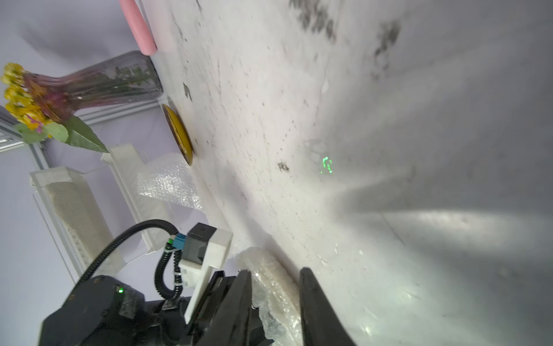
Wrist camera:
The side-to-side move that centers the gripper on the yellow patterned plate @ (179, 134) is 8.4 inches to the left.
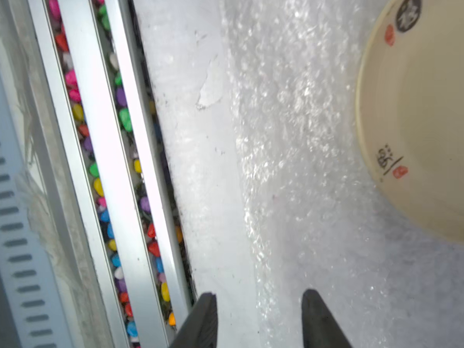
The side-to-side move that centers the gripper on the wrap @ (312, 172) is 1.4 inches to the right.
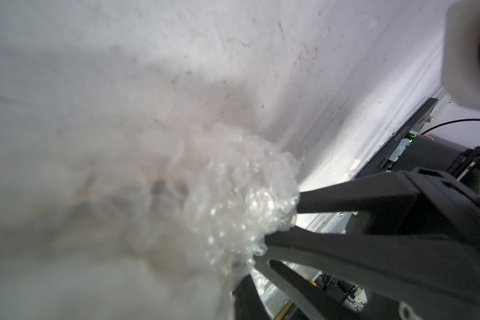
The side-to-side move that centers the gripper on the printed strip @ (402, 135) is 11.0 inches to the right.
